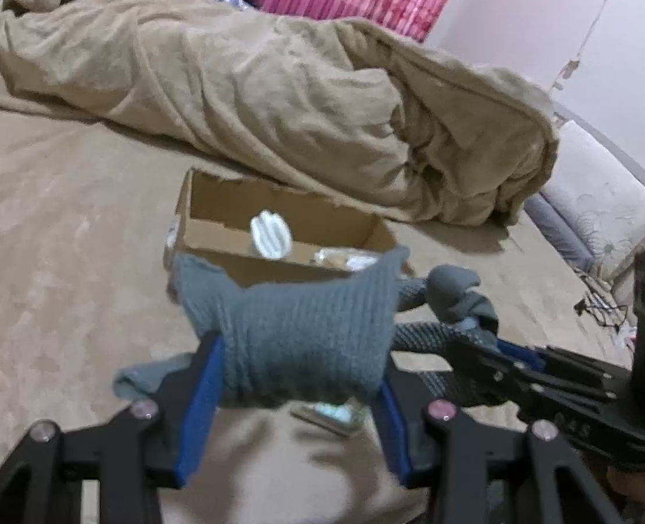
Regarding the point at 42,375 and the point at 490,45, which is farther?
the point at 490,45

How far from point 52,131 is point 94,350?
0.373 metres

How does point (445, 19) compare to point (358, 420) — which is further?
point (445, 19)

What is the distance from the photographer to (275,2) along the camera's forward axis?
7.008 feet

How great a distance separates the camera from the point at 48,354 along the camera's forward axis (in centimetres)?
21.0

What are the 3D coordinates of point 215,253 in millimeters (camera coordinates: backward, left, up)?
(-283, 87, 7)

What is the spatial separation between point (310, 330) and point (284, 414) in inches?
8.37

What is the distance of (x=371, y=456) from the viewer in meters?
0.295

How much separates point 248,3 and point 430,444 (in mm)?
1253

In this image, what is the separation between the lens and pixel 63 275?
259 mm

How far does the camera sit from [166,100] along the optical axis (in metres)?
0.442

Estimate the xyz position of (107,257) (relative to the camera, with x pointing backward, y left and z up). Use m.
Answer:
(-0.300, 0.206, 0.003)

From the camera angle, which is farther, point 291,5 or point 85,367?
point 291,5

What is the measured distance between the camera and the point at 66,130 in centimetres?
40.2

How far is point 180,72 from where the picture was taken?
0.441 m

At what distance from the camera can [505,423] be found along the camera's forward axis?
0.400 meters

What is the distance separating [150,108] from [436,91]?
459 mm
